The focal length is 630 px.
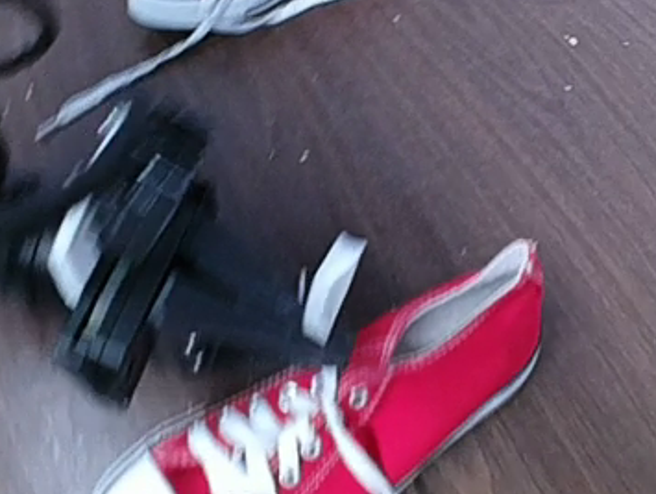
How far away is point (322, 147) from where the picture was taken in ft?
1.340

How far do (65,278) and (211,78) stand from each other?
25.3 centimetres

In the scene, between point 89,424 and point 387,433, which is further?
point 89,424

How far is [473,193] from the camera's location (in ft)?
1.262

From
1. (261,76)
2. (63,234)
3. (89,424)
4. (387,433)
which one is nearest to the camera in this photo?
(63,234)

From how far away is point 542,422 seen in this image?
0.312 metres

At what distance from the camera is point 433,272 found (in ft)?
1.181

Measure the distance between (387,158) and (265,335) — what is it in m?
0.199

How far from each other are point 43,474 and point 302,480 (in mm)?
153

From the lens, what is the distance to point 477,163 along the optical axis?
39.7cm

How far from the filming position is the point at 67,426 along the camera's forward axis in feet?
1.055

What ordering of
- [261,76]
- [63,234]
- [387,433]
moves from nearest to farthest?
[63,234], [387,433], [261,76]

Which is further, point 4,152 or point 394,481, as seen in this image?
point 394,481

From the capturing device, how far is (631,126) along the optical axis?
1.337 ft

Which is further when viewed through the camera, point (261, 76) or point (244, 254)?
point (261, 76)

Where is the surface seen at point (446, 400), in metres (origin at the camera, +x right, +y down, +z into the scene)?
(0.054, 0.072, 0.283)

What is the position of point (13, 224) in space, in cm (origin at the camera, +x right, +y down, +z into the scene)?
(-12.6, -0.8, 23.0)

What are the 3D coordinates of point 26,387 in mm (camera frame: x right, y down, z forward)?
(-177, 83, 333)

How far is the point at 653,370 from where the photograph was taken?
0.320 m

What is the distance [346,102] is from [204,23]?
0.420ft

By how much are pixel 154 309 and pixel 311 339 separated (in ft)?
0.201

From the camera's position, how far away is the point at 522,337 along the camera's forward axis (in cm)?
29.1
